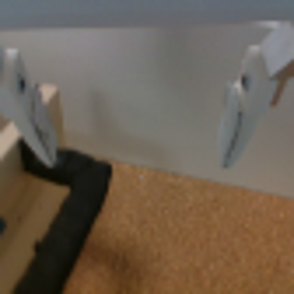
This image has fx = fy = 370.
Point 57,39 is 17 cm above the table.
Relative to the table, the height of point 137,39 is 19 cm.
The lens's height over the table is 38 cm.
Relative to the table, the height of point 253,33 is 22 cm.
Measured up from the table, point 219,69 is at 17 cm.
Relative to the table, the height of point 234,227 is 0 cm.
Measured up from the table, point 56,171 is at 15 cm.
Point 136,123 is 7 cm above the table.
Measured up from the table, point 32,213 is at 8 cm.
